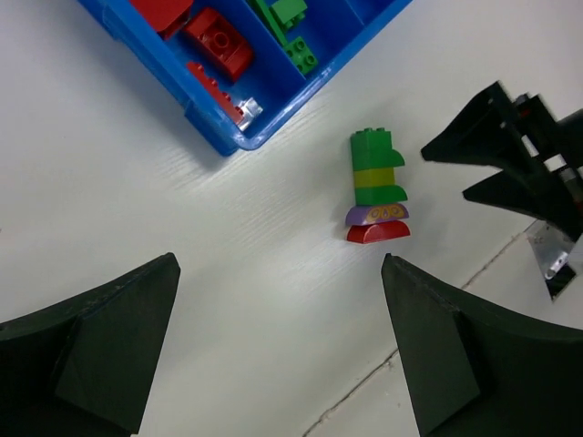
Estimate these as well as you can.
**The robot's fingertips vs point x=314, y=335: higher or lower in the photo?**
higher

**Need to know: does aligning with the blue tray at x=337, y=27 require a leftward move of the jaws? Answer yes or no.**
no

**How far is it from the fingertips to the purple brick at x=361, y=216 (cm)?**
around 24.1 cm

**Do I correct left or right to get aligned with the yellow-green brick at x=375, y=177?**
right

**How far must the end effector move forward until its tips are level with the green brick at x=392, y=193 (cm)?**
around 18.5 cm

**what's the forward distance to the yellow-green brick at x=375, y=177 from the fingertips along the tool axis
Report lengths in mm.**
around 192 mm

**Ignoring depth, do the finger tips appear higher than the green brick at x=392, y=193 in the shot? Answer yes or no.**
no

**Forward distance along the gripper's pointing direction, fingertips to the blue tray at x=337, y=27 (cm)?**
around 28.4 cm

